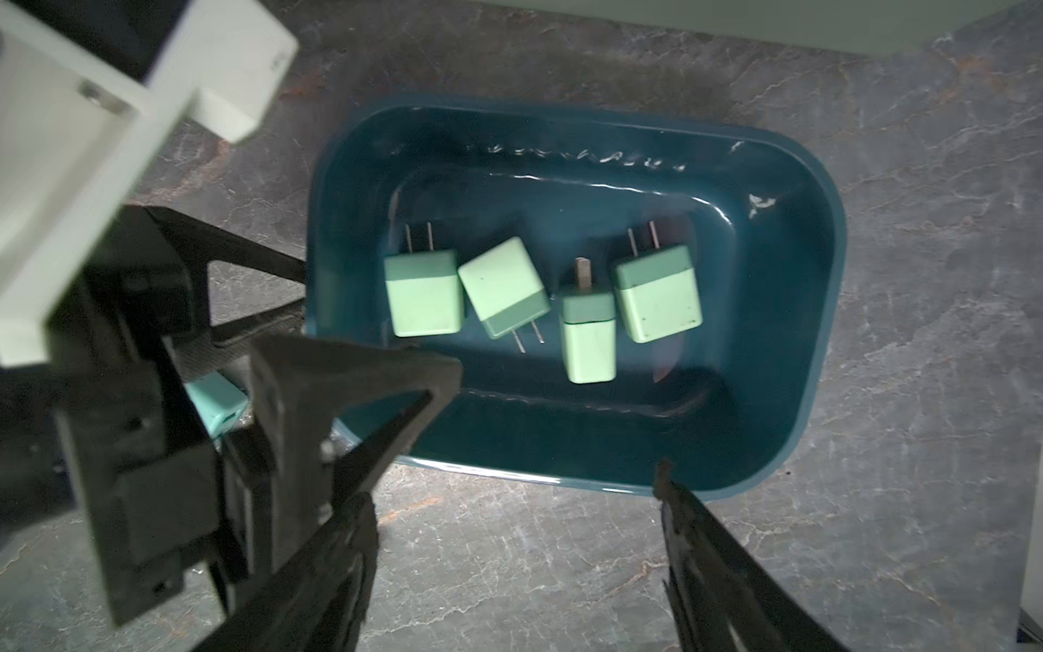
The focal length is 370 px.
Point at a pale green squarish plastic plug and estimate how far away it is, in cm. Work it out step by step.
Location: (425, 295)
Endpoints: (385, 284), (456, 276)
Span in the image = √((456 − 385)² + (284 − 276)²) = 71 px
Actual span ≈ 3.8 cm
Distance = focal length × actual span ÷ span in the image = 370 × 3.8 ÷ 71 = 19.8 cm
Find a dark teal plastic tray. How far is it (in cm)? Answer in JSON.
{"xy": [552, 175], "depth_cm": 22.0}
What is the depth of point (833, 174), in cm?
21.8
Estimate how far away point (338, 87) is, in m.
0.223
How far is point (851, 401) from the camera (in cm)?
23.9
